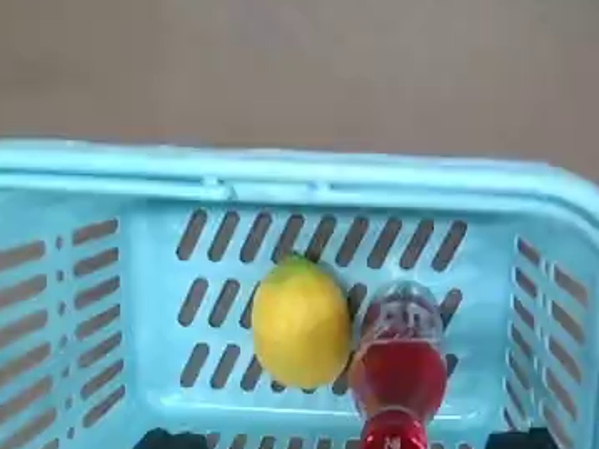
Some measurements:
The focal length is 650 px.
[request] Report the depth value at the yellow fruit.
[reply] The distance between the lens and the yellow fruit is 392 mm.
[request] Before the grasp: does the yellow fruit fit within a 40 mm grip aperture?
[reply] Nope.
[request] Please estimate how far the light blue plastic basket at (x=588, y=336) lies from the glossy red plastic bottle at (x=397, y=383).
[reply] From the light blue plastic basket to the glossy red plastic bottle it is 89 mm.
